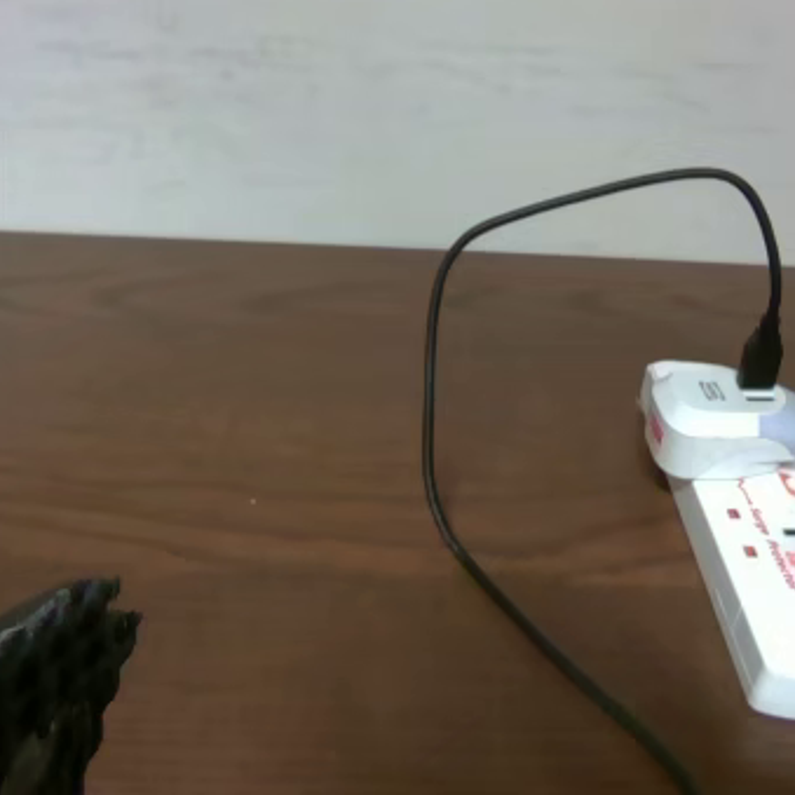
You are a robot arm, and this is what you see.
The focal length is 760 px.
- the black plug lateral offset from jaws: 12.9 cm right
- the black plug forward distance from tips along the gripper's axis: 25.1 cm
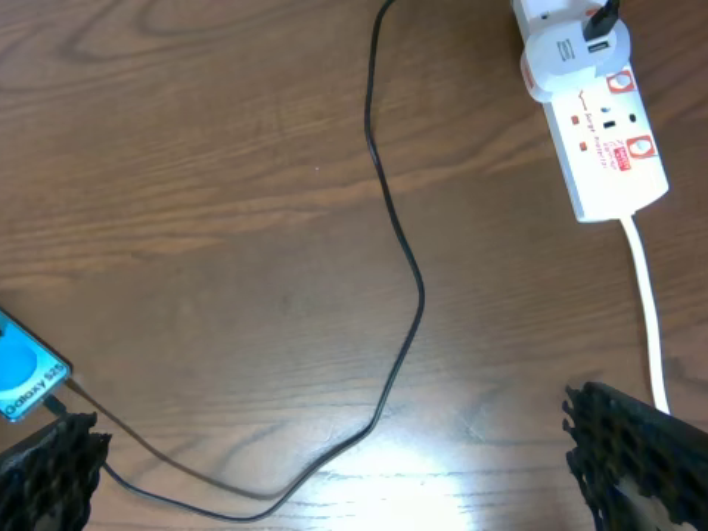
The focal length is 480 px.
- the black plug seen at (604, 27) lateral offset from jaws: 20.5 cm right
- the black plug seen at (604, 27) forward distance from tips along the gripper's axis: 30.9 cm
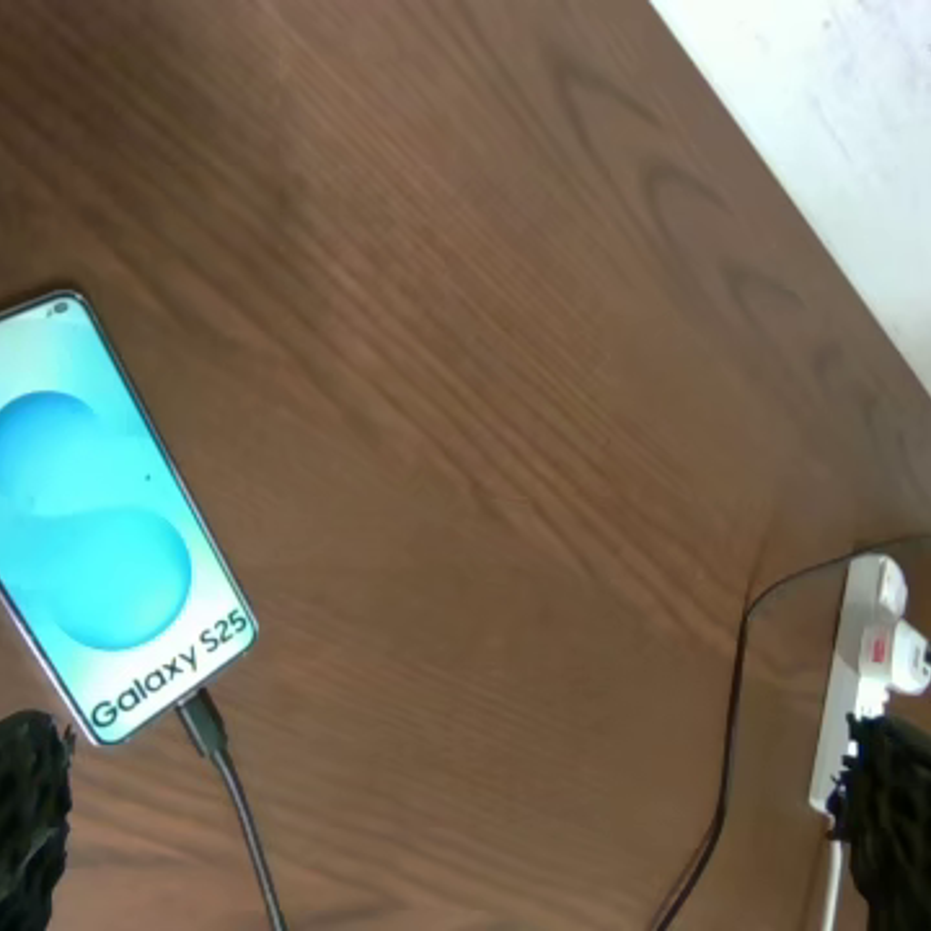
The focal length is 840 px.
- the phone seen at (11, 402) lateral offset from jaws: 14.0 cm left
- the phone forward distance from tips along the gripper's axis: 17.7 cm
